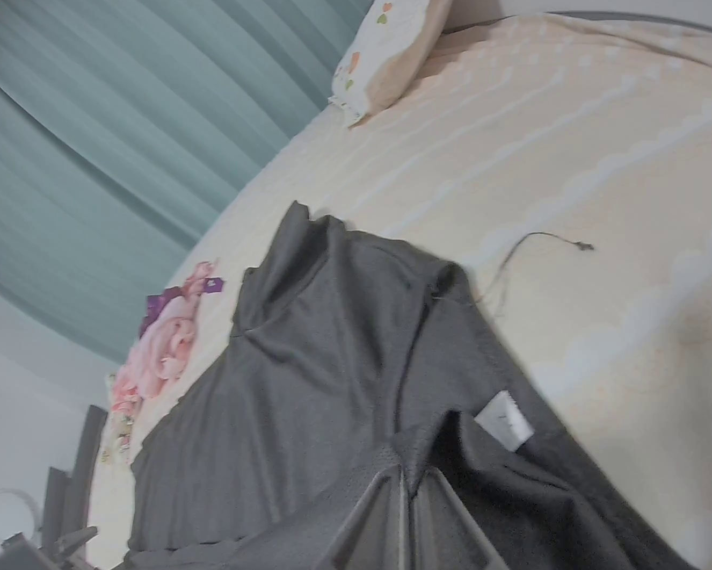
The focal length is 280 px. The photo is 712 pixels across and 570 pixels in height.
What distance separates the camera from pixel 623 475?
1.93 inches

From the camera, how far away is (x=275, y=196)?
566 mm

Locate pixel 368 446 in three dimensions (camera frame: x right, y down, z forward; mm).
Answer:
(4, 76, 118)

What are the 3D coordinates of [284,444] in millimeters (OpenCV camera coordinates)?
(-49, 101, 161)

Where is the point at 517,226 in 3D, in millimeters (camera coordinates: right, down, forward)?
(87, -34, 136)

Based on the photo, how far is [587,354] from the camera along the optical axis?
0.079 metres

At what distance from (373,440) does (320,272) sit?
14.9cm

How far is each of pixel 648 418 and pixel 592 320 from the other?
0.043 metres

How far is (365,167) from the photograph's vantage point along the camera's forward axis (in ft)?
1.059

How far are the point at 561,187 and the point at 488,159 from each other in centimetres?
7.2

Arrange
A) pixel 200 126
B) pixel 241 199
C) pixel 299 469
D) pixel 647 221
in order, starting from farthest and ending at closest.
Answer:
pixel 200 126
pixel 241 199
pixel 299 469
pixel 647 221

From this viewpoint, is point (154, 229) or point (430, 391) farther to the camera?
point (154, 229)

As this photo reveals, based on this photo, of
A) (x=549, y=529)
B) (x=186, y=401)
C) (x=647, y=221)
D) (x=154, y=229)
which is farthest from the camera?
(x=154, y=229)

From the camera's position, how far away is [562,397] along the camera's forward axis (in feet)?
0.254

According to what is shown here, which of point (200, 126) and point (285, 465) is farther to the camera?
point (200, 126)

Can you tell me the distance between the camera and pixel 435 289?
0.453 ft

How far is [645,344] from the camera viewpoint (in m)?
0.066

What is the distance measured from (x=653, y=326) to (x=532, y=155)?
5.56 inches

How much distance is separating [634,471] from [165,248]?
6.698 feet

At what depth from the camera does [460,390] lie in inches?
4.12

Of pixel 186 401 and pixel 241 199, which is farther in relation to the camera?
pixel 241 199

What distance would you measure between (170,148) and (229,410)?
5.225 feet

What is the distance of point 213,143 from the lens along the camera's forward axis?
131.4 cm
